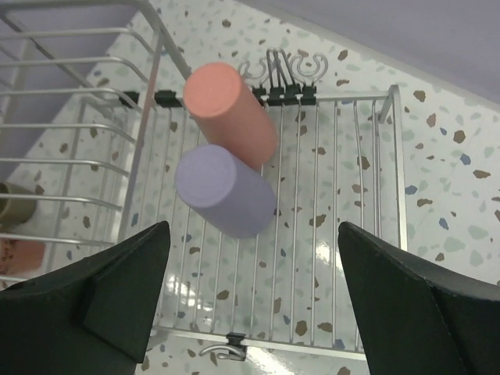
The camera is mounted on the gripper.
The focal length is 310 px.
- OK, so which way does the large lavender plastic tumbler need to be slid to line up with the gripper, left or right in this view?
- right
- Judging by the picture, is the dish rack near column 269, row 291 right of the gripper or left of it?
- right
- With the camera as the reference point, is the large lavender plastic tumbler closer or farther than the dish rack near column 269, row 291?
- closer
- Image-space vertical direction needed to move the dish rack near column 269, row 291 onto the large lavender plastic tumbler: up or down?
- up
